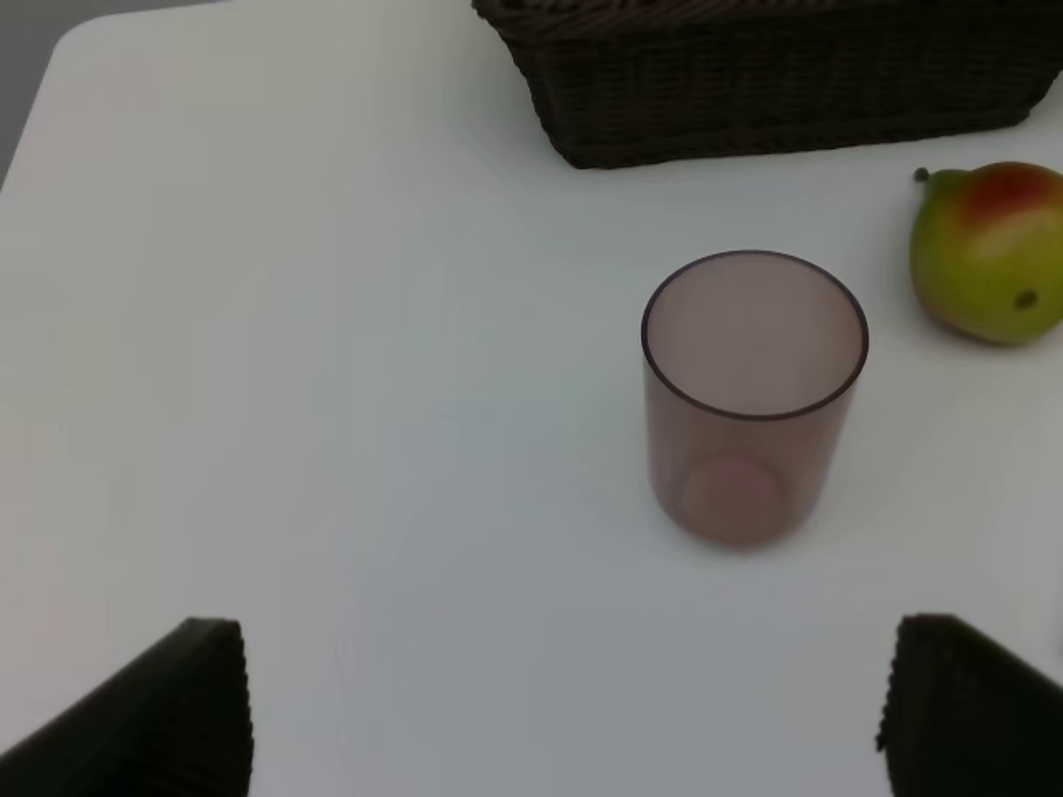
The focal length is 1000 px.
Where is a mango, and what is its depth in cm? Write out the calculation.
Pixel: (992, 251)
Endpoints: (985, 166), (985, 341)
Span in the image = 341 − 166 = 175 px
True span ≈ 6.4 cm
Depth = focal length × true span / span in the image = 1000 × 6.4 / 175 = 36.6 cm
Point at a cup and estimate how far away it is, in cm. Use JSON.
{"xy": [756, 396], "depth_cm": 34.0}
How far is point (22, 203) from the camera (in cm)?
48.5
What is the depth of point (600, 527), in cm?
36.5
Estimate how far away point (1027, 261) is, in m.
0.35
